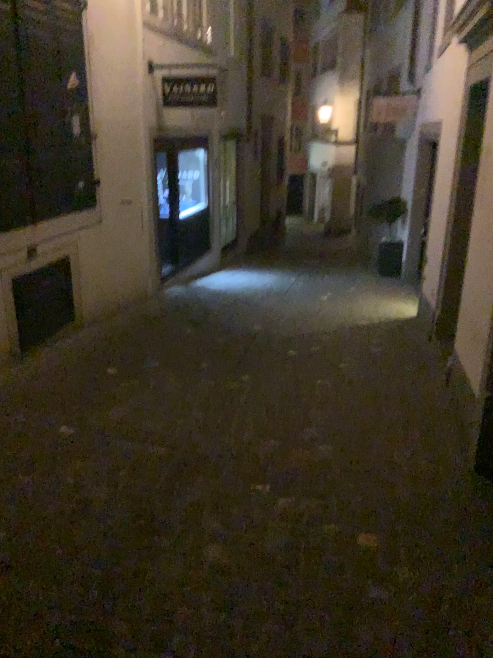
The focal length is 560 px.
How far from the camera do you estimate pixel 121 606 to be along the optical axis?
6.36 ft

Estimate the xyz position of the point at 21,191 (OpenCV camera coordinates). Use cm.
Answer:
(-173, -106, 427)

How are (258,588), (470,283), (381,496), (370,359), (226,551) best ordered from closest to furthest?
(258,588) → (226,551) → (381,496) → (470,283) → (370,359)

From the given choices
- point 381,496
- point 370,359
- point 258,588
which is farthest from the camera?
point 370,359

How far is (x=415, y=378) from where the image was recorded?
416cm

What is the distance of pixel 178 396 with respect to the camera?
383cm

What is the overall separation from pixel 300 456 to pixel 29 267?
276cm

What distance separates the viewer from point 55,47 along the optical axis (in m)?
4.42

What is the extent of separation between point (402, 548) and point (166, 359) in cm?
236

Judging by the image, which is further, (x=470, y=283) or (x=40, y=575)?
(x=470, y=283)

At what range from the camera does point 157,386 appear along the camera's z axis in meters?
3.93

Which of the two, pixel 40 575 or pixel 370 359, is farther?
pixel 370 359

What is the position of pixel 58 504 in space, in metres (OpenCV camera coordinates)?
(-0.85, 0.79, 2.53)

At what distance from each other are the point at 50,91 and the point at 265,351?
270 cm

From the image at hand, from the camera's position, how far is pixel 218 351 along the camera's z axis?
442cm

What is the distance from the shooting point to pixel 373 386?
4.04m

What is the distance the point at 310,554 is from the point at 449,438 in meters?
1.39

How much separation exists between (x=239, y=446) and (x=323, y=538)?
93cm

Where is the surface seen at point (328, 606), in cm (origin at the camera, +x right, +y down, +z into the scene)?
(29, 97, 197)

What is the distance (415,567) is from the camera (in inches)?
85.7

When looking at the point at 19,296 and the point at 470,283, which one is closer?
the point at 470,283

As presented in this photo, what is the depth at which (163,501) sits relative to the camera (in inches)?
103

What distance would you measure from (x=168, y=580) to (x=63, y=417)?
1620 mm
